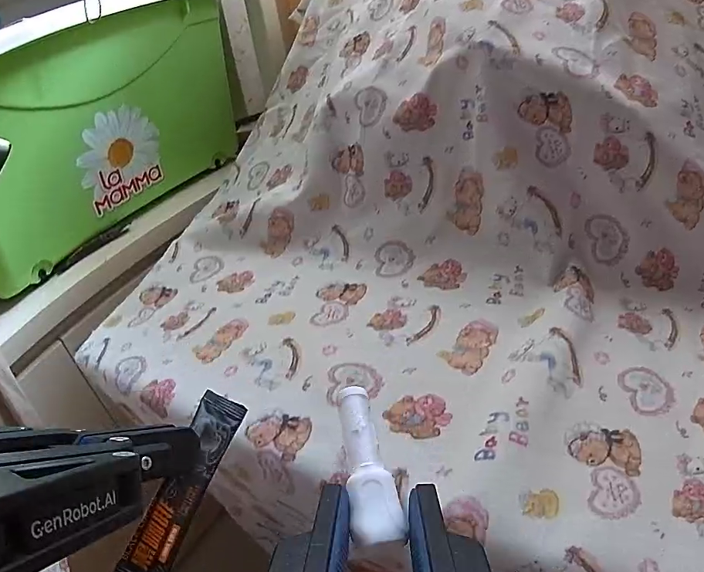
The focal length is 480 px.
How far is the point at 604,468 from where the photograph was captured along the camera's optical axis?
18.0 cm

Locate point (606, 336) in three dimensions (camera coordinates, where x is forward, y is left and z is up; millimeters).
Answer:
(257, -154, -26)

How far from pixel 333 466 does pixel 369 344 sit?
0.092 metres

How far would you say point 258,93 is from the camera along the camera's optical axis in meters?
0.712

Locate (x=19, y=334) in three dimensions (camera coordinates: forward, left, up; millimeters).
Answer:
(376, 322, -30)

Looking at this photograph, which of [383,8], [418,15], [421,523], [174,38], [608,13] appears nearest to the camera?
[421,523]

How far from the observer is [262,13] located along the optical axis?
21.97 inches

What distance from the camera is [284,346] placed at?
0.987 feet

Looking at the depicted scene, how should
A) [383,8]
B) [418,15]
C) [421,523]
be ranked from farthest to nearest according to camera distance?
[383,8] > [418,15] > [421,523]

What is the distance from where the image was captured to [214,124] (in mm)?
609

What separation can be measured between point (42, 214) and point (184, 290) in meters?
0.207

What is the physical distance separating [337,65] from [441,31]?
0.126 meters

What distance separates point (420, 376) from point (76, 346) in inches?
14.78

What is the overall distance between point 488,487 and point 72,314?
43.8 cm

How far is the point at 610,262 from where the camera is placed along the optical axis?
295 mm

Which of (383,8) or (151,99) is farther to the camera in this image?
(151,99)

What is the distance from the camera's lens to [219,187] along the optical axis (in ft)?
1.877

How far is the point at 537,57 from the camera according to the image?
27.7 cm

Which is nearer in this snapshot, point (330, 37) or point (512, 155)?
point (512, 155)

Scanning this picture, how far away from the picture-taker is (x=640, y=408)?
20.5 centimetres

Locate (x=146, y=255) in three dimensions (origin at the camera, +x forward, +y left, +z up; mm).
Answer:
(496, 229, 42)

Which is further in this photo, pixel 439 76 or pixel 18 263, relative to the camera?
pixel 18 263

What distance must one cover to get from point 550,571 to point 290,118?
46.0 cm
